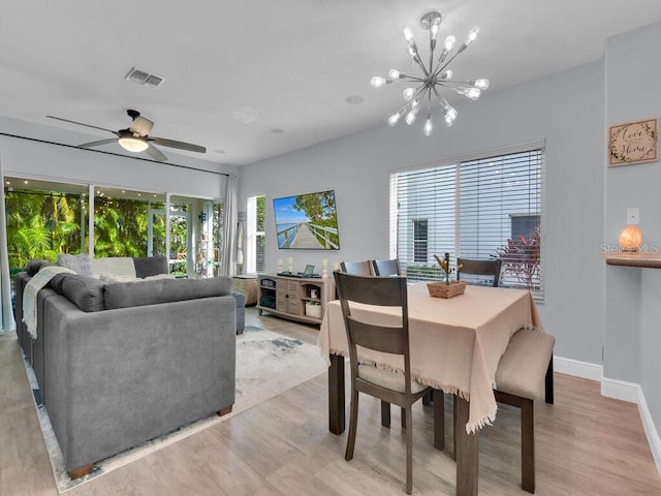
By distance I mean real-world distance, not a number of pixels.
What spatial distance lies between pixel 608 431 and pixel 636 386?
0.64 metres

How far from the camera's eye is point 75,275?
212 centimetres

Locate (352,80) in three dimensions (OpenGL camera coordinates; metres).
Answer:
(0.21, 1.59, -3.02)

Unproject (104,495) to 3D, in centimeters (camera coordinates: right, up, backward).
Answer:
(-104, -114, -147)

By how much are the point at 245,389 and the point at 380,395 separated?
54.1 inches

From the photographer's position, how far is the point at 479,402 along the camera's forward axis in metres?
1.34

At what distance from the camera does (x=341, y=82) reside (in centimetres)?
306

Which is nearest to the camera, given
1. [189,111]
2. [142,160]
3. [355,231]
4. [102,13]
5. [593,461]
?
[593,461]

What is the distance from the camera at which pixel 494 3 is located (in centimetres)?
204

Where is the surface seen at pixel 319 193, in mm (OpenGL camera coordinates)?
(-166, 828, -4875)

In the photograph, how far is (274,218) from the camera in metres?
5.73

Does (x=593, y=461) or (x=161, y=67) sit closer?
(x=593, y=461)

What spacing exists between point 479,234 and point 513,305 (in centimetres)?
160

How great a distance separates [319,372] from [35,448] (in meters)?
1.91

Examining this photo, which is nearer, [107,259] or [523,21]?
[523,21]

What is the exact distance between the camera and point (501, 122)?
3.21 metres

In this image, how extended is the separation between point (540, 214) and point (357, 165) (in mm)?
2294

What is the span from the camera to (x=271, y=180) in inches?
228

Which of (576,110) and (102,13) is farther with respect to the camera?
(576,110)

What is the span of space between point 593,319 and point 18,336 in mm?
5850

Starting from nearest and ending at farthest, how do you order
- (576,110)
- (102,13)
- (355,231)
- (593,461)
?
(593,461), (102,13), (576,110), (355,231)

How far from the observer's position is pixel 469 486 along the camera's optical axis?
140 centimetres

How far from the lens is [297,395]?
2.47 meters
